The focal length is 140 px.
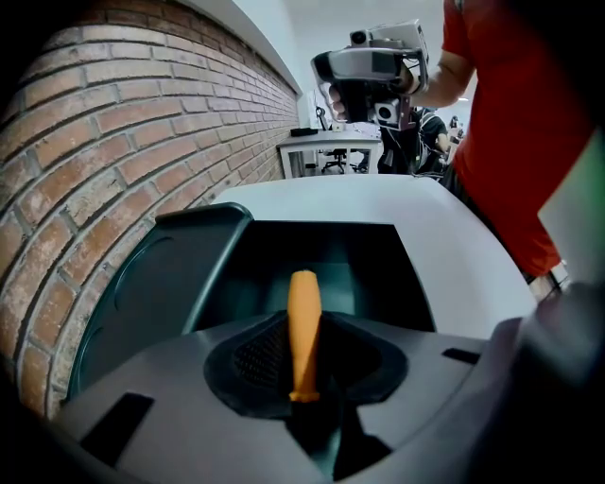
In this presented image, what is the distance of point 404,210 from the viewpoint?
0.23 meters

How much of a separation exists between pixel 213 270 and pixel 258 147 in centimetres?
84.1

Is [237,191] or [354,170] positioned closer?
[237,191]

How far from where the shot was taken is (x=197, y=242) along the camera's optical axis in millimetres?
106

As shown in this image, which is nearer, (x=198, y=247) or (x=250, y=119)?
(x=198, y=247)

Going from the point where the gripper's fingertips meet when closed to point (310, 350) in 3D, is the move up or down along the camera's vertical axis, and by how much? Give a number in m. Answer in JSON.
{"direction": "down", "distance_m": 0.022}

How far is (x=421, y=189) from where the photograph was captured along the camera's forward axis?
267 millimetres

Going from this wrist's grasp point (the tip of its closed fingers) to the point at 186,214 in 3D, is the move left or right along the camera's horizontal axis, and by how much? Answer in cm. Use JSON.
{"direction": "left", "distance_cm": 12.4}

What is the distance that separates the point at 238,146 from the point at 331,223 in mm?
651

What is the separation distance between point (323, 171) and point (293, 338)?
2.76 m

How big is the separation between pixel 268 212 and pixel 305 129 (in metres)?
1.47

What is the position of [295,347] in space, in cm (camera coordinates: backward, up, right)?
(-8.7, -7.4, -0.5)

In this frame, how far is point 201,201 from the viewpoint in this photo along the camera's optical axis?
365 millimetres

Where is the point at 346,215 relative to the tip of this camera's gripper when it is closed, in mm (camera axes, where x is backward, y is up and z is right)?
(-127, 101, 67)

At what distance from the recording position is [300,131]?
49.09 inches

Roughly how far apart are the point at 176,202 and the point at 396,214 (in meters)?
0.48

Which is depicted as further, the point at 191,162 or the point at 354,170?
the point at 354,170

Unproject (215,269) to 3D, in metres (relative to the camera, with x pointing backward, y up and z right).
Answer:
(-0.088, -0.019, -0.060)

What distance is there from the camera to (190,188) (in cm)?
31.8

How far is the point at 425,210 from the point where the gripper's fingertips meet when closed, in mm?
278

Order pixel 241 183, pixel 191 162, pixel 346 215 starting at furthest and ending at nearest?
pixel 241 183 → pixel 191 162 → pixel 346 215

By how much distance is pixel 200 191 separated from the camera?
0.36 m

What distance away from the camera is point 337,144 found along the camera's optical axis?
0.91 m

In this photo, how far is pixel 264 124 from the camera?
739 millimetres

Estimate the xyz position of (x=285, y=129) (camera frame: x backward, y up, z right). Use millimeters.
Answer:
(-1196, 1131, -169)

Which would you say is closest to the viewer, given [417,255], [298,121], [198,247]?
[198,247]

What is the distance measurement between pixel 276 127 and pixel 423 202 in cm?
119.3
